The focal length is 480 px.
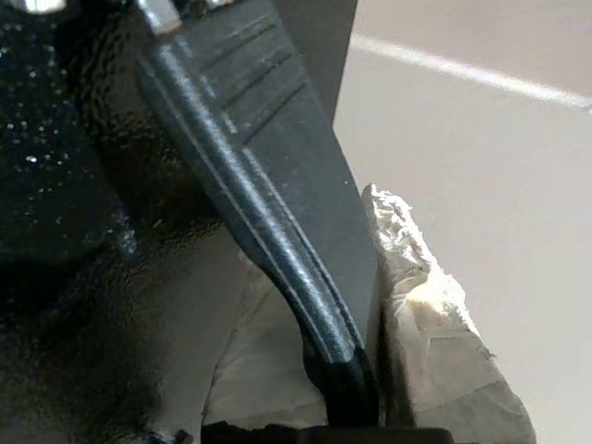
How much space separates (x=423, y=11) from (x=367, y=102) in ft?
0.33

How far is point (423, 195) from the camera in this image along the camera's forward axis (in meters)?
0.43

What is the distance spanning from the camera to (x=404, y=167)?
44.1 centimetres

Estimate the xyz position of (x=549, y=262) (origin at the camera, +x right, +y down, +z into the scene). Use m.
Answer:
(0.210, 0.033, 0.391)

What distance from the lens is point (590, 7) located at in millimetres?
307

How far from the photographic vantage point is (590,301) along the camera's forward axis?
0.38 m

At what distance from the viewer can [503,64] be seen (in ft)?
1.35

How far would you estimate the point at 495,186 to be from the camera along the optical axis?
1.359 feet

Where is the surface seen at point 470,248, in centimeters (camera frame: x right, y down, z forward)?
(15.2, 2.3, 41.2)

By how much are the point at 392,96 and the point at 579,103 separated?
6.31 inches

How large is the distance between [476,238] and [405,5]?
0.20 meters

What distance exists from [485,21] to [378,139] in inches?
5.27

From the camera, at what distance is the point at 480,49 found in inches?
15.85

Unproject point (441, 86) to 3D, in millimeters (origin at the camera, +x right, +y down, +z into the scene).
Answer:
(135, -125, 443)

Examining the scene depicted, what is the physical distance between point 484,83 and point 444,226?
136 mm

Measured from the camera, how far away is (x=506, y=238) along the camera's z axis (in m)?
0.40

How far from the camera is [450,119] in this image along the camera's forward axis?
435 millimetres

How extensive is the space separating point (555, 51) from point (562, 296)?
193mm
